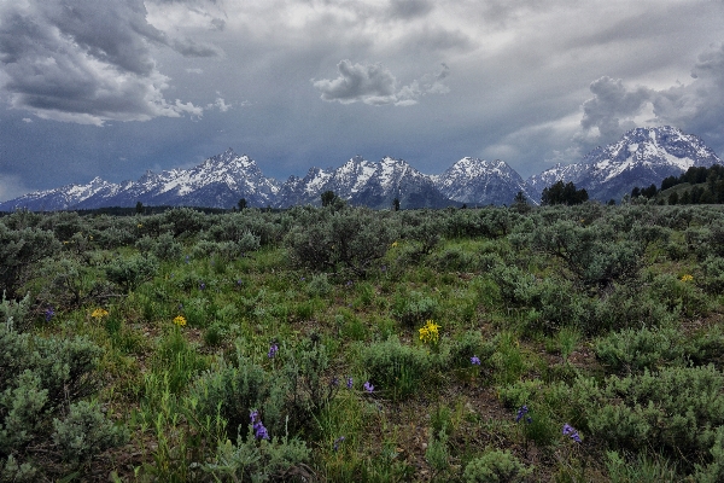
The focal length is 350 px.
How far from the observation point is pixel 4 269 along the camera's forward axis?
670cm

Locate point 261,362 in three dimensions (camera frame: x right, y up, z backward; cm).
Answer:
(-138, -166, -485)

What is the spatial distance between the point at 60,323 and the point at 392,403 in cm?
546

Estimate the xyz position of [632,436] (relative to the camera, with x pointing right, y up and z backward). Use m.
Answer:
(2.57, -1.85, -3.36)

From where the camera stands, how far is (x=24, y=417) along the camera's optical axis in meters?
2.44

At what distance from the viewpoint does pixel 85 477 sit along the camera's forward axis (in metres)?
2.78

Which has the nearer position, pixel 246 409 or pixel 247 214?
pixel 246 409

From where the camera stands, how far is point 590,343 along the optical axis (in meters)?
5.54

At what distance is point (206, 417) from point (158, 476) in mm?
494

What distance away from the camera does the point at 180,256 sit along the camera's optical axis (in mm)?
11117

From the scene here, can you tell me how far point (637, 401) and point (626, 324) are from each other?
235cm

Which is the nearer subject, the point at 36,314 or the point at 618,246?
the point at 36,314

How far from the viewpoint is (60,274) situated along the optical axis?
657 centimetres

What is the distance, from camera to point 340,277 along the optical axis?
973 centimetres

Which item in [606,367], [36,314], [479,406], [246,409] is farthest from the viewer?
[36,314]

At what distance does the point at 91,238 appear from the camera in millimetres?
15781

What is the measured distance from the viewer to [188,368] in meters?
4.36

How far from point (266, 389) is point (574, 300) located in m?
5.78

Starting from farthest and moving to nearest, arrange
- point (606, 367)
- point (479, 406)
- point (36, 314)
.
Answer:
point (36, 314), point (606, 367), point (479, 406)

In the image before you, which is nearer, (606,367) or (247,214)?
(606,367)

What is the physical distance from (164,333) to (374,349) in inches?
138

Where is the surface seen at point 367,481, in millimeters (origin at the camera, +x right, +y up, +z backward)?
(44, -1953, -2889)

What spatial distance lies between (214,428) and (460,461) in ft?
7.35
